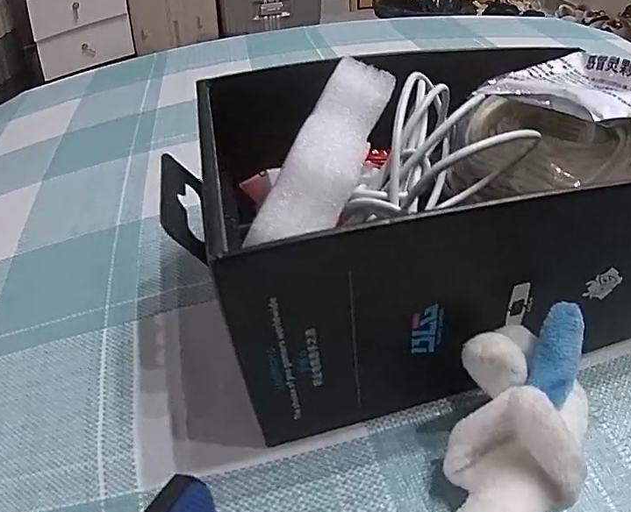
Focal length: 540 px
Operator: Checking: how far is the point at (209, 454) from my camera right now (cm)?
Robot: 15.8
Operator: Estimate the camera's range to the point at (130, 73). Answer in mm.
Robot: 459
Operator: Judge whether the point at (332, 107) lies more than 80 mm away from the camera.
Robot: Yes.
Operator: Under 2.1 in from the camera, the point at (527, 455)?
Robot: No.
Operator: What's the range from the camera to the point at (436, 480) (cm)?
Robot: 14.3
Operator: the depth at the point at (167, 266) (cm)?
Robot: 23.3
